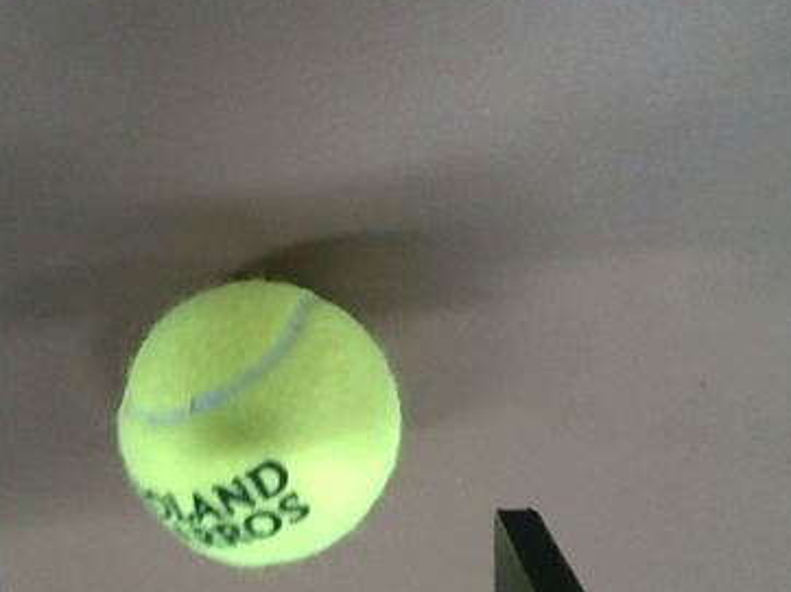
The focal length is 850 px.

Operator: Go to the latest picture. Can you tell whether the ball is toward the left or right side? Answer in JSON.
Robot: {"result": "left"}
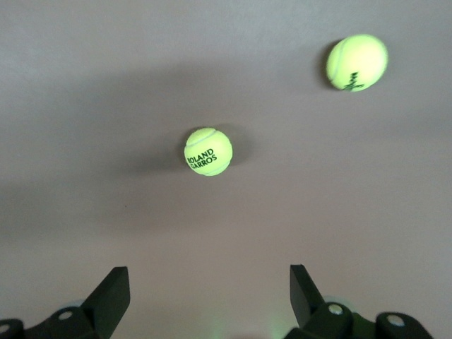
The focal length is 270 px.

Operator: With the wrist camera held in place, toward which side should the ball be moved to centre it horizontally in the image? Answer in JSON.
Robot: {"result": "left"}
